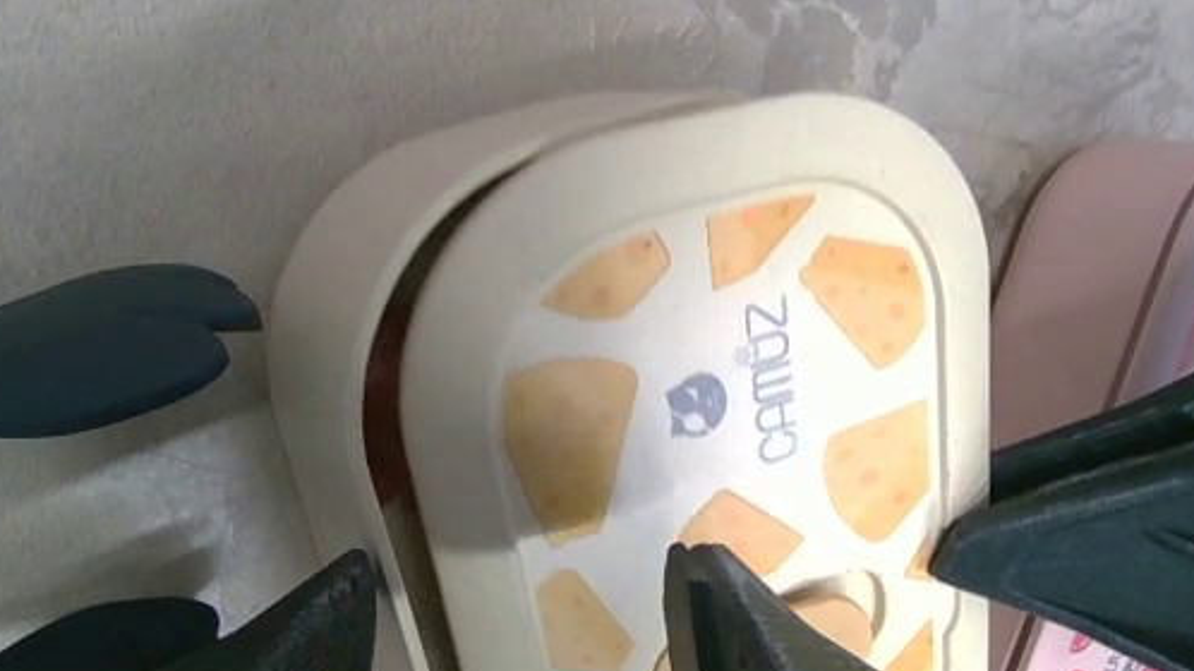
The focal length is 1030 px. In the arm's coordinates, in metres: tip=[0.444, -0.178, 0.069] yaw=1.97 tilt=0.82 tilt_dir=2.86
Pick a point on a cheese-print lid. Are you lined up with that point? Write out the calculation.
Cheese-print lid: pixel (694, 363)
Spot straight below the gripper: (528, 552)
Error right in the picture ≈ 0.024 m
Error up in the picture ≈ 0.027 m
Picture right, in the arm's axes = (cos(yaw), sin(yaw)) = (cos(1.97), sin(1.97)) = (-0.389, 0.921)
Picture up, in the arm's axes = (-sin(yaw), cos(yaw)) = (-0.921, -0.389)
Move = error right × picture right + error up × picture up = 0.024 × (-0.389, 0.921) + 0.027 × (-0.921, -0.389) = (-0.034, 0.012) m
New position = tip + move = (0.444, -0.178) + (-0.034, 0.012) = (0.410, -0.166) m
Length of the move = √((-0.034)² + 0.012²) = 0.036 m
Lined up (within 0.02 m)? 0.036 ≥ 0.02, so no
